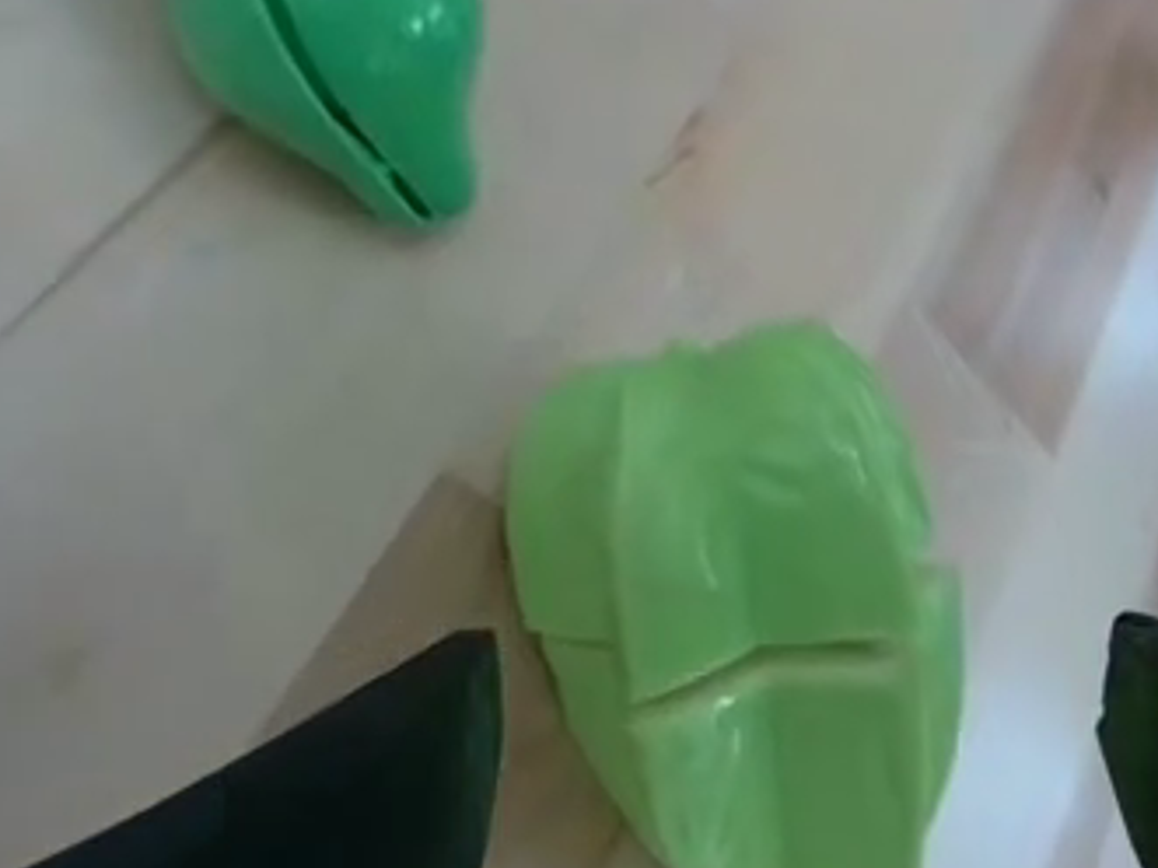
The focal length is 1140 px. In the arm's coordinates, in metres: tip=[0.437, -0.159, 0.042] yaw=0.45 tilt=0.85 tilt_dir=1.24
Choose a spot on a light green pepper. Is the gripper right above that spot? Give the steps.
Light green pepper: pixel (750, 677)
Where the gripper would land: (762, 676)
Error right in the picture ~ 0.000 m
Error up in the picture ~ 0.000 m
Picture right, in the arm's axes = (cos(yaw), sin(yaw)) = (cos(0.45), sin(0.45)) = (0.900, 0.435)
Picture up, in the arm's axes = (-sin(yaw), cos(yaw)) = (-0.435, 0.900)
Move = error right * picture right + error up * picture up = 0.000 * (0.900, 0.435) + 0.000 * (-0.435, 0.900) = (0.000, 0.000) m
Target = tip + move = (0.437, -0.159) + (0.000, 0.000) = (0.437, -0.159) m
Length of the move = sqrt(0.000**2 + 0.000**2) = 0.000 m
Lined up (within 0.02 m)? 0.000 < 0.02, so yes
